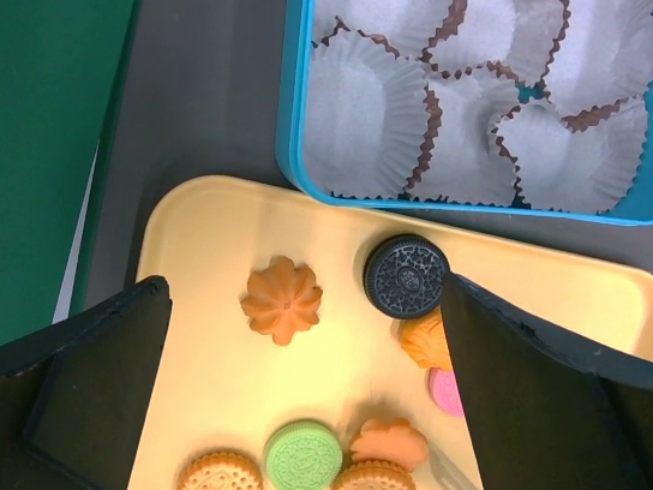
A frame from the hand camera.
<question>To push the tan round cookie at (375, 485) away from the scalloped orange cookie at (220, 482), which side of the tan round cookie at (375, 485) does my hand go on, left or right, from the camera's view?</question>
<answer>left</answer>
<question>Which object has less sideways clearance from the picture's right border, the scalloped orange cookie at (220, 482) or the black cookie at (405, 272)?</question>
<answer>the black cookie</answer>
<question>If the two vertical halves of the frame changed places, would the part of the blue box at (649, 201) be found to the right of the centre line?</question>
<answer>no</answer>
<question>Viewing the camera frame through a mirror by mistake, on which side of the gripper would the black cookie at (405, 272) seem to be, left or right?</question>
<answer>left</answer>
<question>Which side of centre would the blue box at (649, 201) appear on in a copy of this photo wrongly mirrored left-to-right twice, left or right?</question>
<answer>right</answer>
